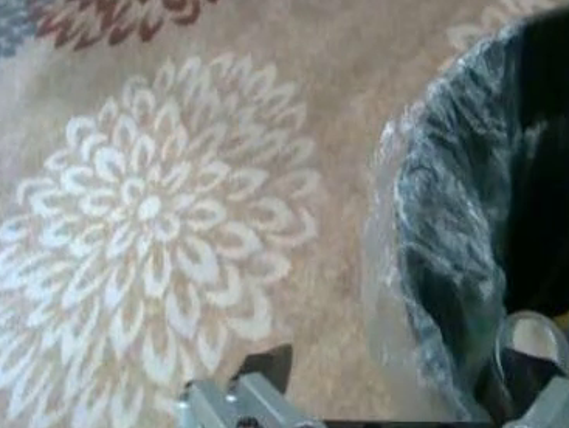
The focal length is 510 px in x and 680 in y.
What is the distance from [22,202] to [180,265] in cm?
30.5

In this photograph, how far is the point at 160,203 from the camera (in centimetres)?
73.0

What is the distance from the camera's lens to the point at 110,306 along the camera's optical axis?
2.202ft

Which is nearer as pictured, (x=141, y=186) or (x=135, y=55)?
(x=141, y=186)

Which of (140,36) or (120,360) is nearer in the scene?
(120,360)

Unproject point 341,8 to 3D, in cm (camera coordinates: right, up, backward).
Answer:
(9.6, 25.5, -82.2)

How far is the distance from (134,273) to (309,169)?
0.799 feet

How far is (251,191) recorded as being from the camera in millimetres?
690

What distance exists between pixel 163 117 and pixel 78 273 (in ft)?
0.71

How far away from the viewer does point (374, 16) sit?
2.590 feet

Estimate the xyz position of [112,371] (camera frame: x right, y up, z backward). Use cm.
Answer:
(-19.3, -13.5, -62.4)

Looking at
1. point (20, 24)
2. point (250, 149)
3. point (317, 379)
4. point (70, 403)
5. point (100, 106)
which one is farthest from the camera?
point (20, 24)

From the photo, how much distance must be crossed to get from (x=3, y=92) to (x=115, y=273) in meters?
0.46

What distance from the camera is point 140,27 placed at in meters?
0.97

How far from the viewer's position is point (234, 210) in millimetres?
683

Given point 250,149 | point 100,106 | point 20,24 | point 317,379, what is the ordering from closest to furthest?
point 317,379
point 250,149
point 100,106
point 20,24

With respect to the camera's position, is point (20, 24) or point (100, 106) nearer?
point (100, 106)

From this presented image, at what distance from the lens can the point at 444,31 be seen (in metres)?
0.72

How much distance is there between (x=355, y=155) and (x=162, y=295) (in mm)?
275

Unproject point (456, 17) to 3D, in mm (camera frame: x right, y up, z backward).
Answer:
(261, 225, -731)

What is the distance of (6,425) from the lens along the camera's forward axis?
0.64 metres

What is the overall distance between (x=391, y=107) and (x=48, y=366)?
0.49 m

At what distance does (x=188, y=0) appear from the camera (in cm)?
96.5
